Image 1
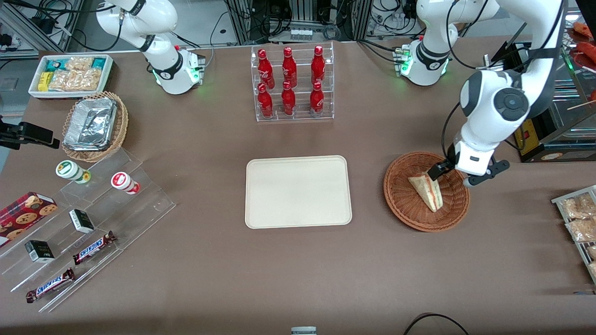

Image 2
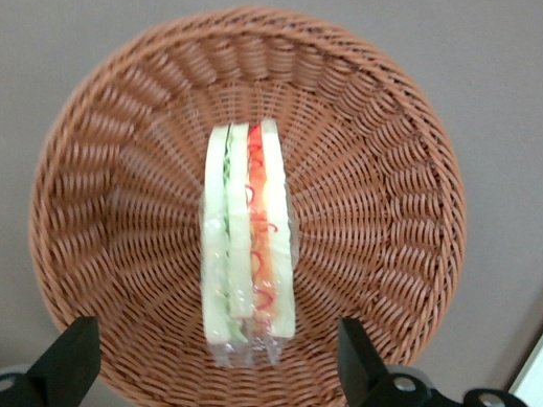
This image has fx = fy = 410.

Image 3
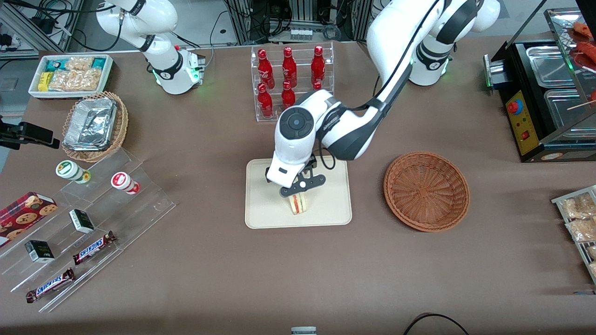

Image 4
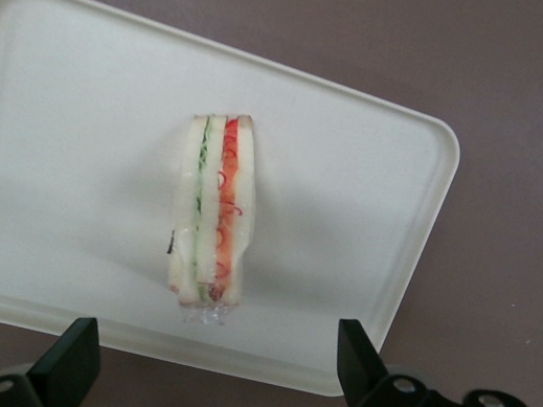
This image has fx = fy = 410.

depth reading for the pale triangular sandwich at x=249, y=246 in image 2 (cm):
22.3
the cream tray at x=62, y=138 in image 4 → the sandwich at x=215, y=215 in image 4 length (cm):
14.6
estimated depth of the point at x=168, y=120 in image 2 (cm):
29.9
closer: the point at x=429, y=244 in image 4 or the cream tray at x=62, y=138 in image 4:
cream tray at x=62, y=138 in image 4
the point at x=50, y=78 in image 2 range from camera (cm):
30.1
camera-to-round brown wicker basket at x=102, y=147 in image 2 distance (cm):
28.3
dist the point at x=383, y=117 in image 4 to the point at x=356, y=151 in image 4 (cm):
3.5
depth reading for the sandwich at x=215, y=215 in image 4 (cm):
26.2
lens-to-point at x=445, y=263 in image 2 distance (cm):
27.7
